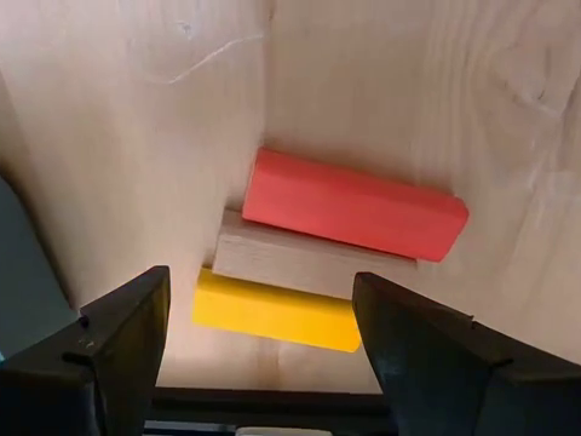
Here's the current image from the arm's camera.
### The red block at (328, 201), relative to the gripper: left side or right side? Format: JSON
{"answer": "right"}

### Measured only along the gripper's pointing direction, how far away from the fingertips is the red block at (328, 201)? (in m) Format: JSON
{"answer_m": 0.035}

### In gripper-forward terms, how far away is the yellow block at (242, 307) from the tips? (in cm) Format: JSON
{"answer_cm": 4.8}

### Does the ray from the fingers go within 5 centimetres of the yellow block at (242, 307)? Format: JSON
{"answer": true}

